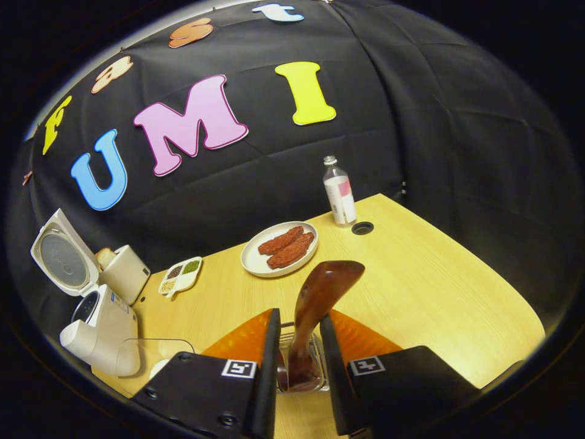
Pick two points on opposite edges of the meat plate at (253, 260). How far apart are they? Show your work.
Actual span ≈ 19.9 cm
Edge pixels: (241, 262), (318, 237)
Apparent span = √((318 − 241)² + (262 − 237)²) = 81 px
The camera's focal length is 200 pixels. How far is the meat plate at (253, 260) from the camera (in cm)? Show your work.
Distance = focal length × actual span ÷ apparent span = 200 × 19.9 ÷ 81 = 49.1 cm
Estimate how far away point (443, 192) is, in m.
0.57
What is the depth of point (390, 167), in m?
0.69
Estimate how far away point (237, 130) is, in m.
0.53
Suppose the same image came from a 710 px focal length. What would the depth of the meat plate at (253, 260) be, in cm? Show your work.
Distance = focal length × actual span ÷ apparent span = 710 × 19.9 ÷ 81 = 174.4 cm
